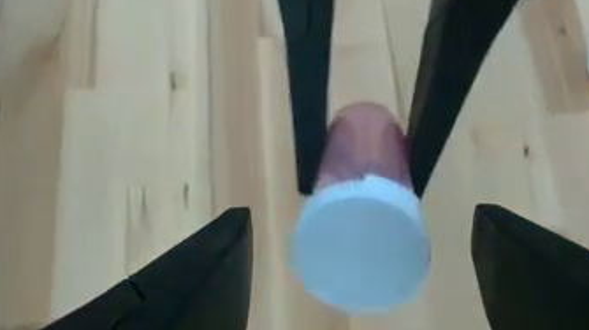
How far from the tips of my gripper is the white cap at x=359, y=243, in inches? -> 0.2
